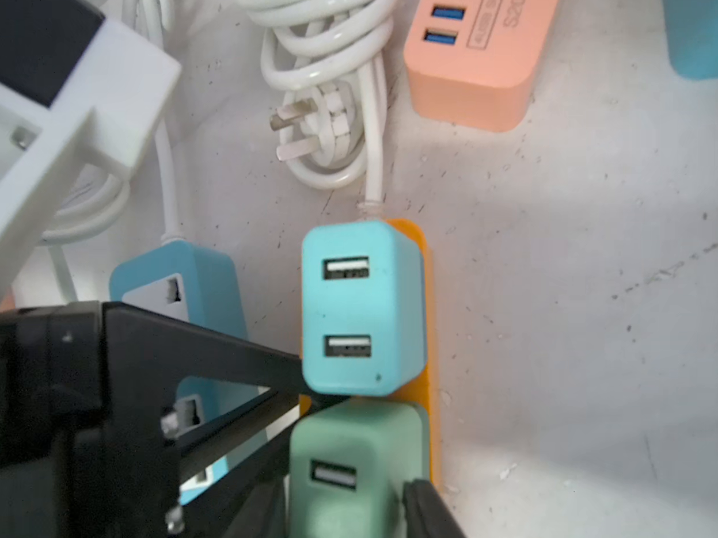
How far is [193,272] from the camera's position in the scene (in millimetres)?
164

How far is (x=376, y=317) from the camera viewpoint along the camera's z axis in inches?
3.77

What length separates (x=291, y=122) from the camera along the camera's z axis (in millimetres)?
184

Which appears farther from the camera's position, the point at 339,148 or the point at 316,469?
the point at 339,148

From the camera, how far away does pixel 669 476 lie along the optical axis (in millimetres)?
136

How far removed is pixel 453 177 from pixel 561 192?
4.2 centimetres

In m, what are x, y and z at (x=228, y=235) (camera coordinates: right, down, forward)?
(-0.068, -0.016, 0.198)

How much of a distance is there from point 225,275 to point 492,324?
121mm

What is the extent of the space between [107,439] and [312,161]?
0.14 metres

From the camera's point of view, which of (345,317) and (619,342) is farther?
(619,342)

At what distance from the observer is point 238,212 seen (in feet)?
0.65

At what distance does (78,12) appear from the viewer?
0.10m

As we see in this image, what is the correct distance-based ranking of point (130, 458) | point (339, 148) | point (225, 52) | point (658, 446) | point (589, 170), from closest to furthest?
point (130, 458), point (658, 446), point (589, 170), point (339, 148), point (225, 52)

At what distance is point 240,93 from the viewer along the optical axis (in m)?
0.21

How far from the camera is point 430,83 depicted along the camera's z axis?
15.5 cm

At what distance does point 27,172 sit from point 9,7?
0.132ft

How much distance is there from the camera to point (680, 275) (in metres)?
0.14

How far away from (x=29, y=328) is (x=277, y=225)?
12.0cm

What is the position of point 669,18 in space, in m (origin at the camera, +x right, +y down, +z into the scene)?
(0.117, -0.089, 0.156)

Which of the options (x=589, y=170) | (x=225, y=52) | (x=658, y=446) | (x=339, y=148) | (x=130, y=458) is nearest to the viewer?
(x=130, y=458)

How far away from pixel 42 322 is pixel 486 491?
0.15m

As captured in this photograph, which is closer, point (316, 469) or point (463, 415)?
point (316, 469)

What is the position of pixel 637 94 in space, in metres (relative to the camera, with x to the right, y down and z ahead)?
(0.108, -0.063, 0.159)
